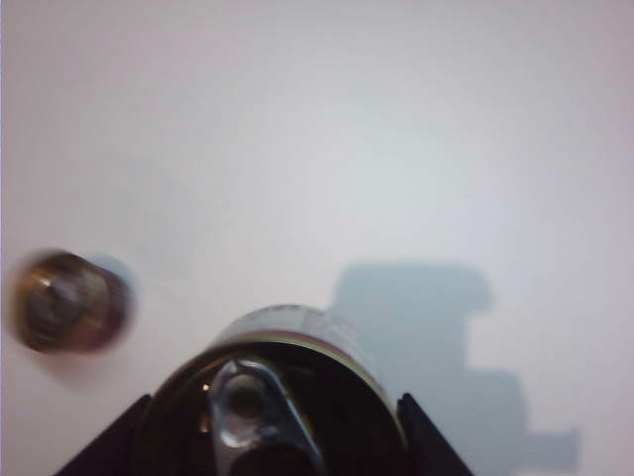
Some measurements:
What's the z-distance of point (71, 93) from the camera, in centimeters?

Estimated at 32.8 centimeters.

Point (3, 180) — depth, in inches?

About 12.5 inches.

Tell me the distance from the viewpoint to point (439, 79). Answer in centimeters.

Around 29.5 centimeters.

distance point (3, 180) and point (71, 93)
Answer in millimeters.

It's about 78 millimeters.

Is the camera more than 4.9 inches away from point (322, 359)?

no

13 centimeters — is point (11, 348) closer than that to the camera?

no

